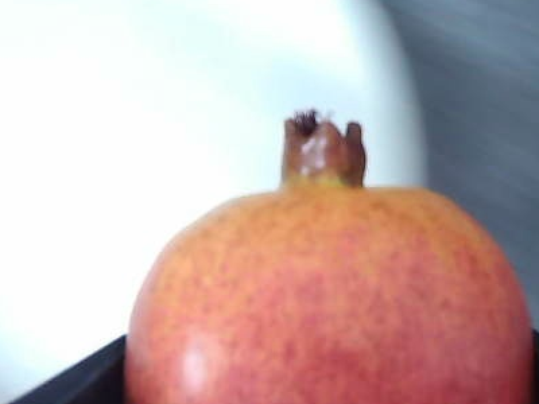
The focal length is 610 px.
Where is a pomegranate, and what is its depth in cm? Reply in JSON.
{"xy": [329, 364], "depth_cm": 8.7}
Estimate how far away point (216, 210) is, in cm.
11.0
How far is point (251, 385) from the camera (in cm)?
8.7
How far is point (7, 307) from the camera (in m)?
0.23
